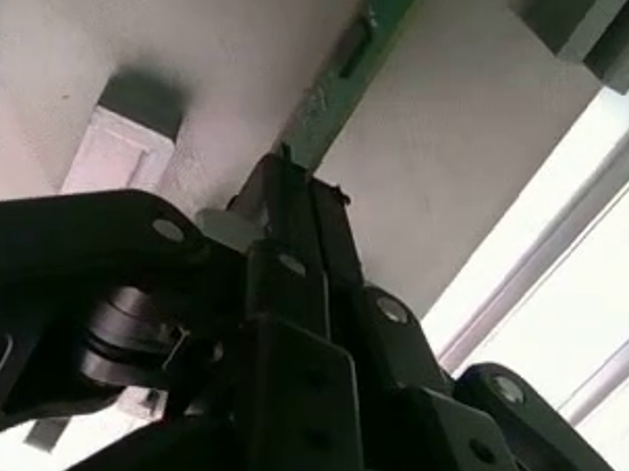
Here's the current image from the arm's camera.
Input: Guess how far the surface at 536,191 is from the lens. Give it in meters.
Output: ~0.192 m.
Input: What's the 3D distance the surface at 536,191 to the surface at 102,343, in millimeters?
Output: ~118 mm.
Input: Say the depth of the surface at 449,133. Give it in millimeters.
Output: ~177 mm.
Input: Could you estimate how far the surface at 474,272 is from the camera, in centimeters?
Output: ~20.3 cm.
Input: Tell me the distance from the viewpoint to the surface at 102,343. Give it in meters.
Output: ~0.107 m.
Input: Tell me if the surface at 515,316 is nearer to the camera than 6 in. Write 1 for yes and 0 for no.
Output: 0
